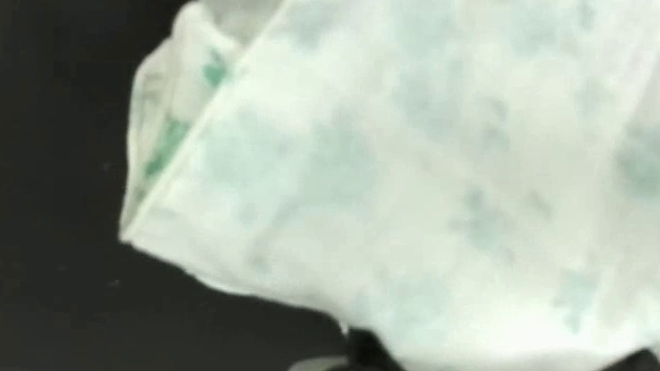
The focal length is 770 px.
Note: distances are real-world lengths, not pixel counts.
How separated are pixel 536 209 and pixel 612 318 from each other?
26 mm

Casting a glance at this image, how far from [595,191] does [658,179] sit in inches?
0.45

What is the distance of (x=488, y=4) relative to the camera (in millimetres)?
138

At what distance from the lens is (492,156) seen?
0.143 metres

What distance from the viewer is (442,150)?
0.469 feet

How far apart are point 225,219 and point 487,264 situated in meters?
0.051

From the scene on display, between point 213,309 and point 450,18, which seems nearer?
point 450,18

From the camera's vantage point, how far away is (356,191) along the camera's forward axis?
0.474 feet

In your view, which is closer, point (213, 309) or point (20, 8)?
point (20, 8)

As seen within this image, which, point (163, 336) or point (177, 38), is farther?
point (163, 336)

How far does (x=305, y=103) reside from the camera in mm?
142

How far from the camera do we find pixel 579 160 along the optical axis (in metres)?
0.142

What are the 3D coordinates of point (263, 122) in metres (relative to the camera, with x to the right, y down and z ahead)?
(-0.012, -0.011, 0.142)

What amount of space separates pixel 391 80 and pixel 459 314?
46 mm

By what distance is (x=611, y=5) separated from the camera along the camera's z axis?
13.7 cm

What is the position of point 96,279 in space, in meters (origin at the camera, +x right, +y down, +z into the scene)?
(-0.055, 0.022, 0.180)

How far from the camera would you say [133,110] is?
6.06 inches

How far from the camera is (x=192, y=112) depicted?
0.145 metres

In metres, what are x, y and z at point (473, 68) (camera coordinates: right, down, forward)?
(0.026, -0.021, 0.140)
